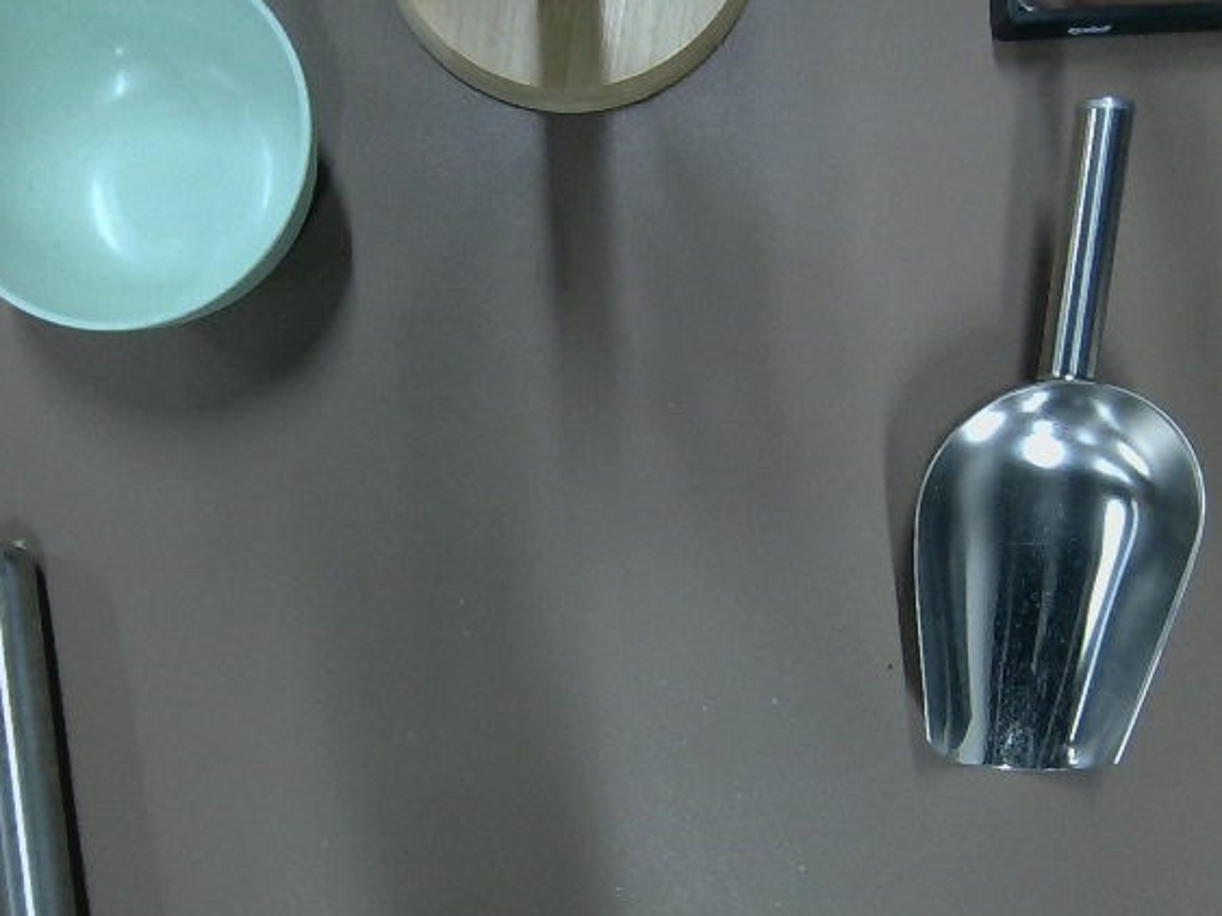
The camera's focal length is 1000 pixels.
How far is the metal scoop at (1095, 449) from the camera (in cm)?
33.5
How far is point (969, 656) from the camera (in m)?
0.359
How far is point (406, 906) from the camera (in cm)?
38.2
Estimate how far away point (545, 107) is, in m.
0.387
